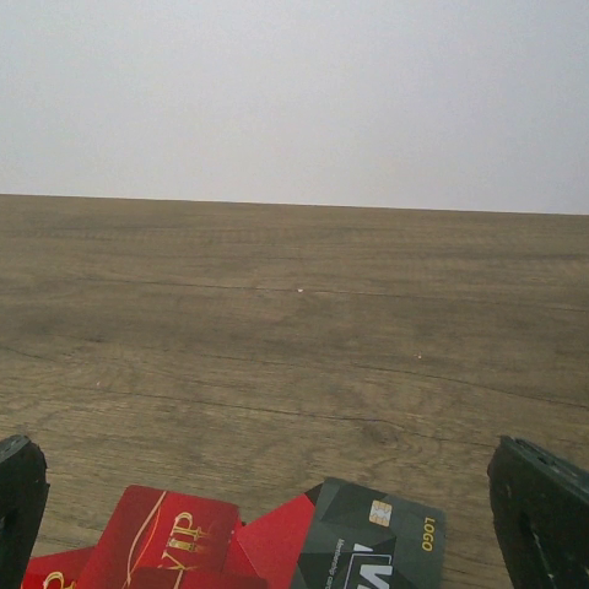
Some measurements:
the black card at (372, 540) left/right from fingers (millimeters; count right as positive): 45
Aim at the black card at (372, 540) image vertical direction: down
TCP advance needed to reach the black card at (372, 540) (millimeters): 66
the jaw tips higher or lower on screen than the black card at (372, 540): higher
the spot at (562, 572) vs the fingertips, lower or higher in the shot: lower
